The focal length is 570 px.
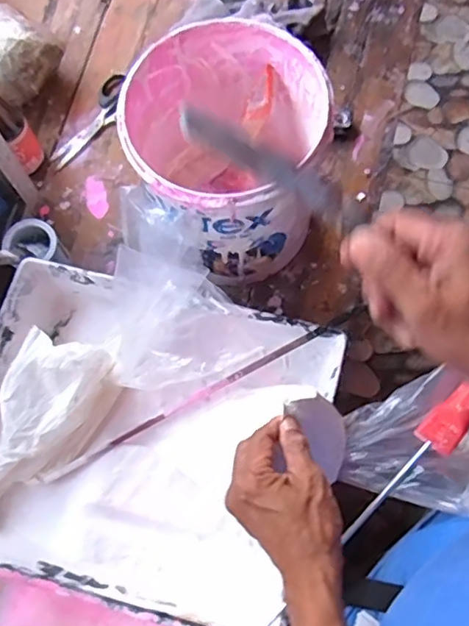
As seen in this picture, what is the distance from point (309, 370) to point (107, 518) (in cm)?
24.9

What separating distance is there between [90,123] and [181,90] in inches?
7.27

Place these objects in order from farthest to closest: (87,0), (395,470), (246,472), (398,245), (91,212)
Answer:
(87,0), (91,212), (395,470), (246,472), (398,245)

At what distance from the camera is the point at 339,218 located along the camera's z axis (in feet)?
1.11

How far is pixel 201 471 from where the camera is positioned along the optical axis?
0.54 m

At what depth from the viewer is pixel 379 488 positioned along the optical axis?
493 millimetres

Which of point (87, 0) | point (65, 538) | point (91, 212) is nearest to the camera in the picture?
point (65, 538)

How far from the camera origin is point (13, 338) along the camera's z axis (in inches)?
23.33

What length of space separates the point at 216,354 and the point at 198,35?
0.29 meters

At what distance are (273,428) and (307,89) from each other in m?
0.32

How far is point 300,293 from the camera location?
2.131ft

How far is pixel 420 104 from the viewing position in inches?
63.14

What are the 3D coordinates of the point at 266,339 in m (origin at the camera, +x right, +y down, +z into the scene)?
(0.031, 0.028, 0.569)

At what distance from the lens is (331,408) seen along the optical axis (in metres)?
0.52

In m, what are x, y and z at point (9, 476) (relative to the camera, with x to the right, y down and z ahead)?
(-0.231, 0.168, 0.572)

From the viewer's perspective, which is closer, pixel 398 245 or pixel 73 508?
pixel 398 245

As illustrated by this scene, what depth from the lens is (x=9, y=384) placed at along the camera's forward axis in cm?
55.4

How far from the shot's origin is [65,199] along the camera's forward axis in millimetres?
697

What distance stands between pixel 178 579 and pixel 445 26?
168.4 cm

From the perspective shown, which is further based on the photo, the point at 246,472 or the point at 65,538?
the point at 65,538

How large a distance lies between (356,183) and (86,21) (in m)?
0.42

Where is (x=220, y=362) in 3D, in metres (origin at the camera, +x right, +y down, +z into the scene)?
(-0.014, 0.048, 0.538)

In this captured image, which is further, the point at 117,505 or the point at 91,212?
the point at 91,212
